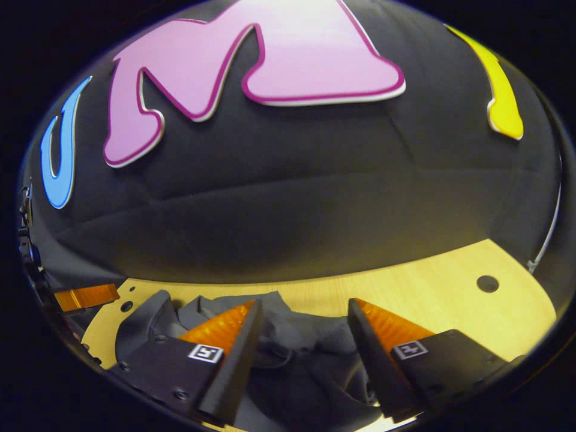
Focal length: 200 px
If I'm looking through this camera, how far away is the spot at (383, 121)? Approximately 15.5 cm.
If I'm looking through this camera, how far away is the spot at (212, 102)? Approximately 14.3 cm.
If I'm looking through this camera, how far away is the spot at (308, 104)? Approximately 14.9 cm.
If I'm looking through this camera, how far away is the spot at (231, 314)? Approximately 11.6 cm.
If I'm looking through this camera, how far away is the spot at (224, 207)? Approximately 22.2 cm.
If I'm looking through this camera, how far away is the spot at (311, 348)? Approximately 20.7 cm.
